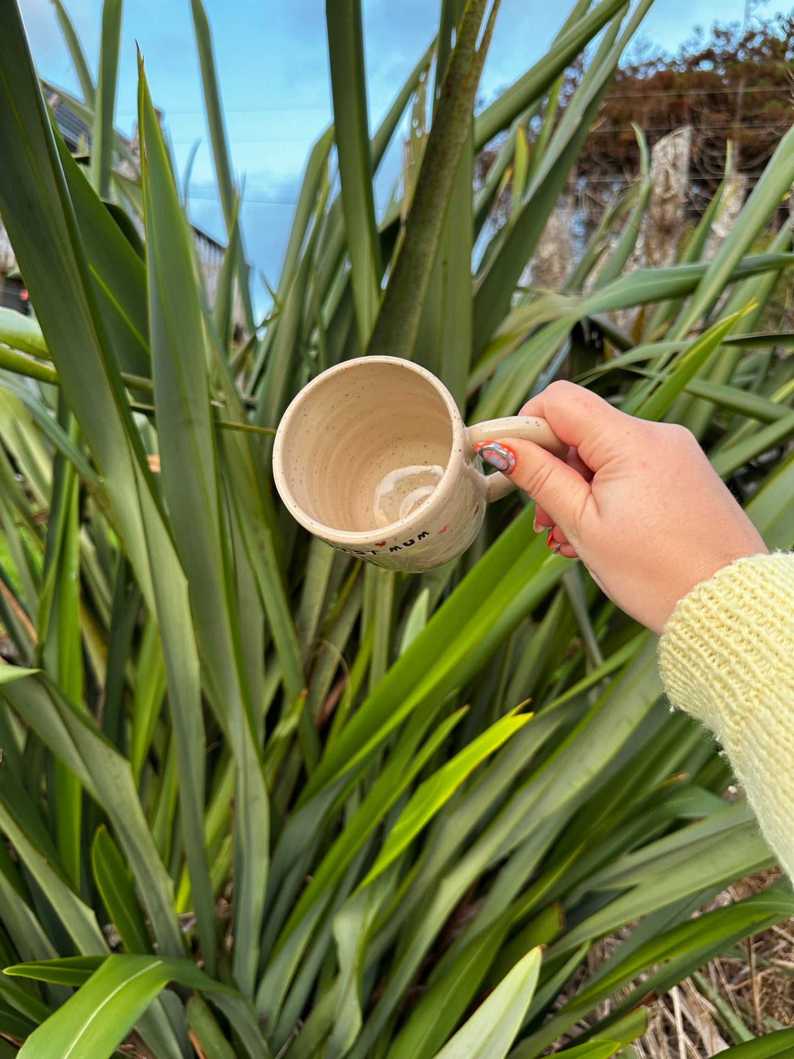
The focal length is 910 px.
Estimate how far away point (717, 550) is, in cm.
35.6
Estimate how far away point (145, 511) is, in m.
0.40
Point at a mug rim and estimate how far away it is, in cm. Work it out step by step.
Position in the image: (392, 525)
Opposite edges: (290, 510), (449, 392)
Size in the image = √((449 − 290)² + (510 − 392)²) = 198 px
Real size ≈ 7.8 cm
Depth = focal length × real size / size in the image = 910 × 7.8 / 198 = 35.8 cm
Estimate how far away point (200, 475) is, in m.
0.42
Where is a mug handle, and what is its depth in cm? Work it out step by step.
Position in the image: (514, 430)
Opposite edges: (483, 476), (547, 422)
Size in the image = √((547 − 483)² + (476 − 422)²) = 84 px
Real size ≈ 3.5 cm
Depth = focal length × real size / size in the image = 910 × 3.5 / 84 = 37.9 cm
